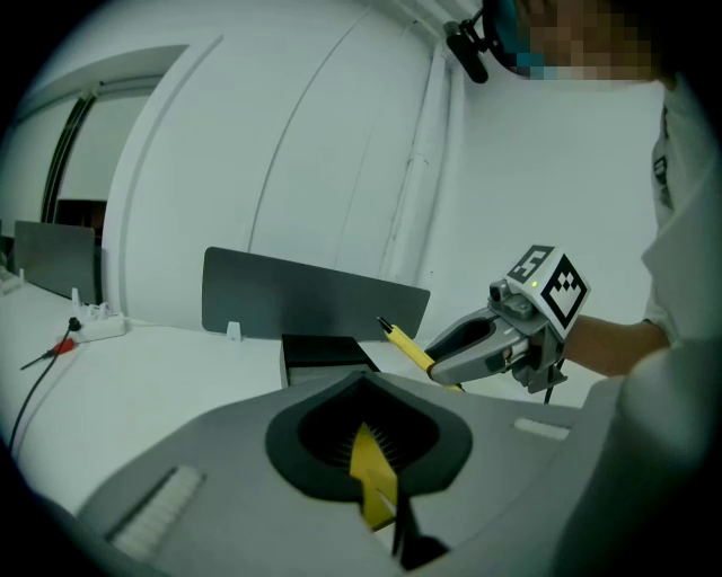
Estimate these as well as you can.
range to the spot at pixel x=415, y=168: 60.1 cm
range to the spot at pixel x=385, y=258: 69.8 cm
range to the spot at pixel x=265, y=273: 41.8 cm
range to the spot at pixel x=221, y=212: 41.5 cm
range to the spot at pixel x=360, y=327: 60.5 cm
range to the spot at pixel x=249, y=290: 41.0 cm
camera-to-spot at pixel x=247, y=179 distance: 42.5 cm
